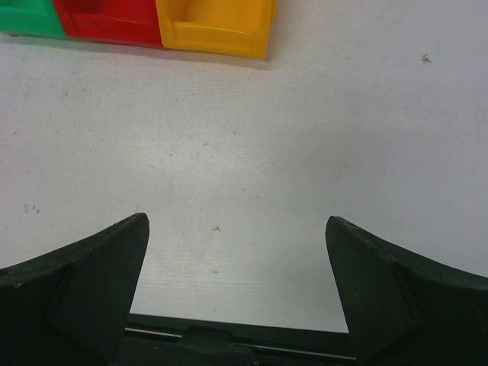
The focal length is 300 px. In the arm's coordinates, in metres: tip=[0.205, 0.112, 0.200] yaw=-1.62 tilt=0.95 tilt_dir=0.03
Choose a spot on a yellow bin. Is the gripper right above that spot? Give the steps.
Yellow bin: at (181, 17)
Spot straight below the gripper: (257, 212)
Gap right in the image ~ -0.088 m
Gap up in the image ~ 0.229 m
Image right, in the arm's axes = (cos(yaw), sin(yaw)) = (cos(-1.62), sin(-1.62)) = (-0.049, -0.999)
Image up, in the arm's axes = (-sin(yaw), cos(yaw)) = (0.999, -0.049)
Move = gap right * image right + gap up * image up = -0.088 * (-0.049, -0.999) + 0.229 * (0.999, -0.049) = (0.233, 0.077) m
New position = tip + move = (0.205, 0.112) + (0.233, 0.077) = (0.438, 0.189) m
Length of the move = sqrt(0.233**2 + 0.077**2) = 0.245 m
Lined up (within 0.02 m)? 0.245 >= 0.02, so no
